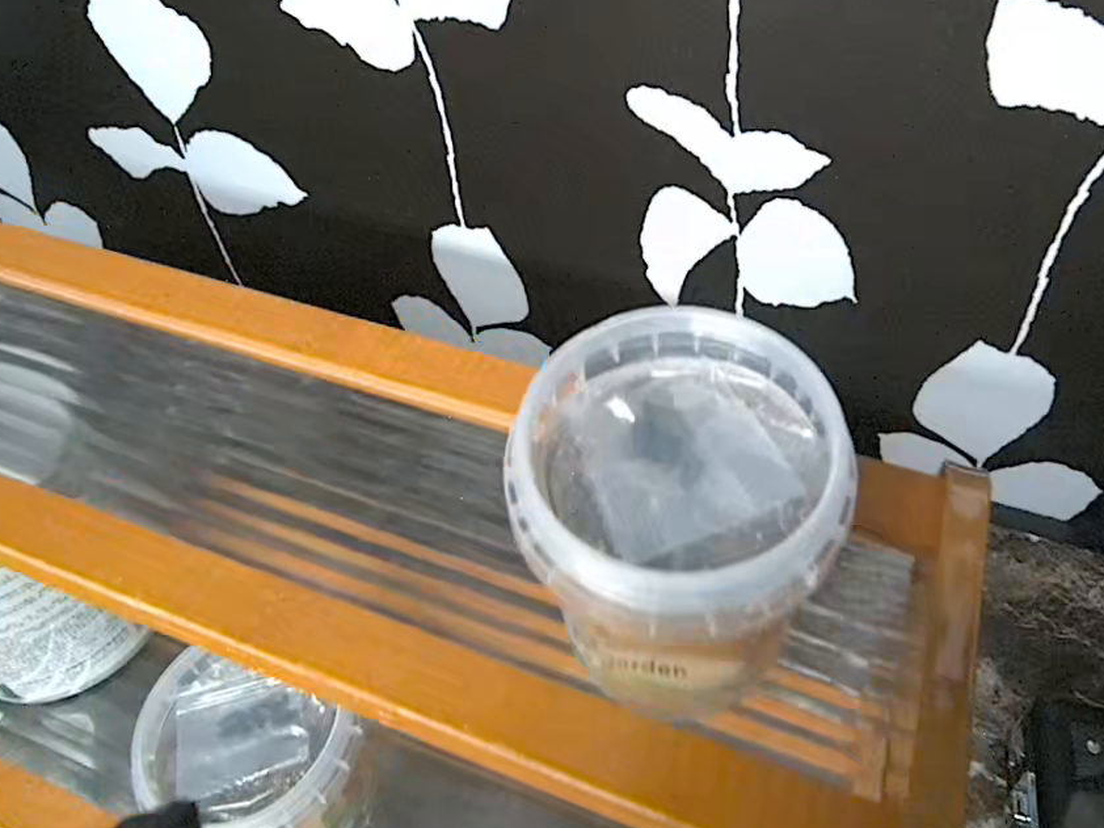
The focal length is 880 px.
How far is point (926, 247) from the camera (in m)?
0.505
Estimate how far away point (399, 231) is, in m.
0.657
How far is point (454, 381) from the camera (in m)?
0.269
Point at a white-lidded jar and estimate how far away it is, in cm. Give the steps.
Location: (678, 437)
Opposite edges: (520, 410), (816, 587)
Size in pixels = √((816 - 520)² + (587 - 410)²) = 345 px
Physical size ≈ 6.5 cm
Depth = focal length × physical size / size in pixels = 880 × 6.5 / 345 = 16.6 cm
